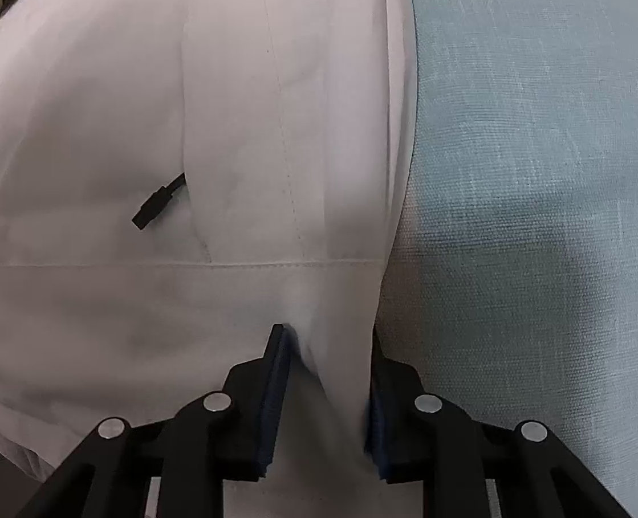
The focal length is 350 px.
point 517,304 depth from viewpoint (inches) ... 3.7
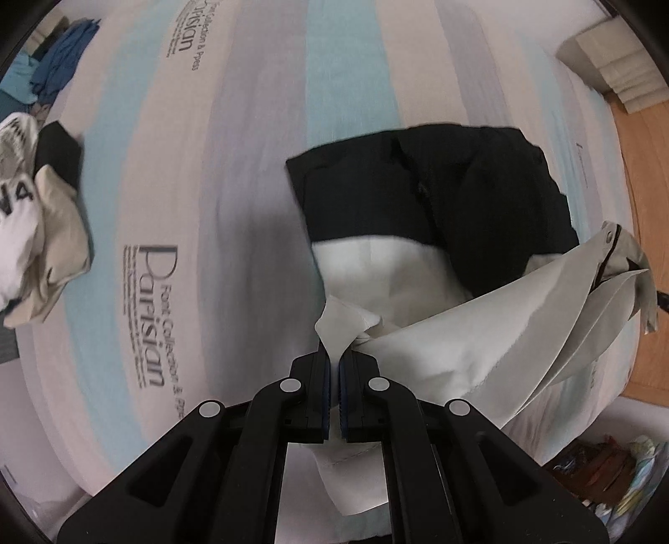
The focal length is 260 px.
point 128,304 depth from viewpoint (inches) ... 10.3
